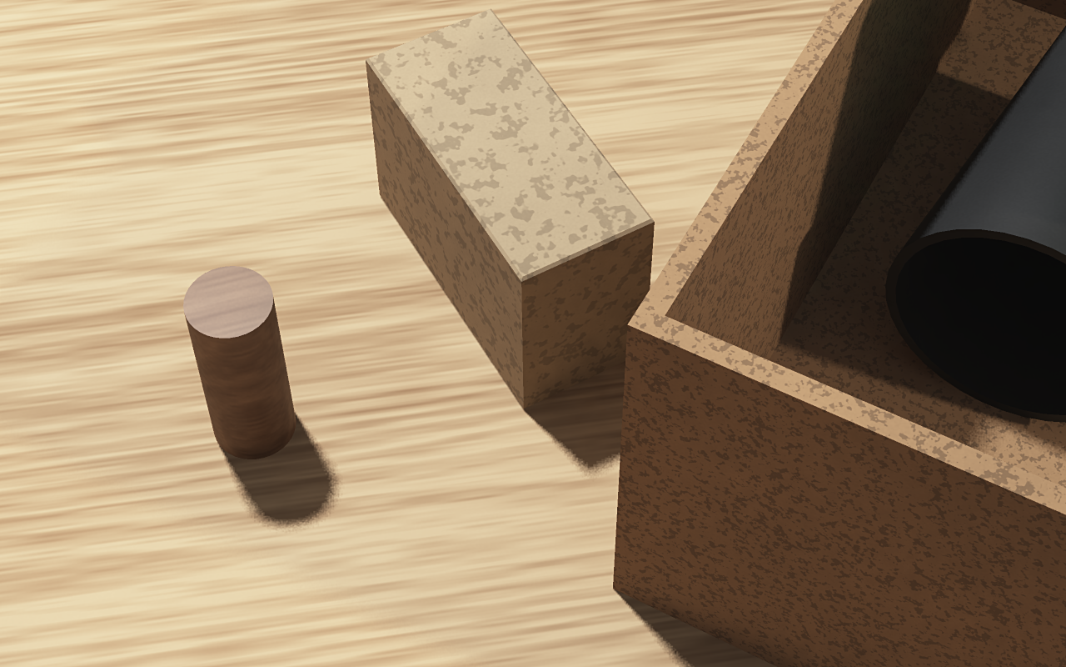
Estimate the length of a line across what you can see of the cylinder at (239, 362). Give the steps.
Actual size ≈ 2.2 cm
Endpoints: (199, 371), (283, 354)
Size in the image = √((283 − 199)² + (371 − 354)²) = 86 px
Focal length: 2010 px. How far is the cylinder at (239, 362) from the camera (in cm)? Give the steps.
Depth = focal length × actual size ÷ size in the image = 2010 × 2.2 ÷ 86 = 51.4 cm
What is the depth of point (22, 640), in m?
0.530
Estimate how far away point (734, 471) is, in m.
0.463
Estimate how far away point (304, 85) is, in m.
0.644
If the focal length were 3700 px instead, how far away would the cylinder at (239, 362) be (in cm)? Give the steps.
Depth = focal length × actual size ÷ size in the image = 3700 × 2.2 ÷ 86 = 94.7 cm
